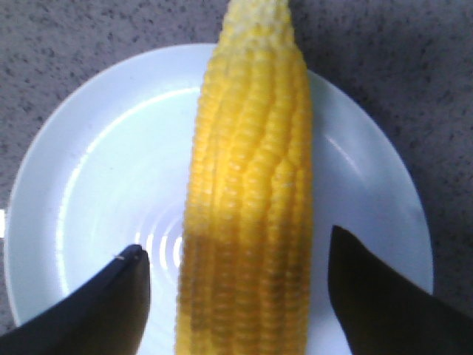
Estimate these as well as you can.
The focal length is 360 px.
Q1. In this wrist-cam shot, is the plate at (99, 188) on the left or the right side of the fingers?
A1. Left

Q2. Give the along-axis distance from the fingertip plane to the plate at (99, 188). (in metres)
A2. About 0.066 metres

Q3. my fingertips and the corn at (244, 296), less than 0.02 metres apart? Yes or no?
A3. Yes

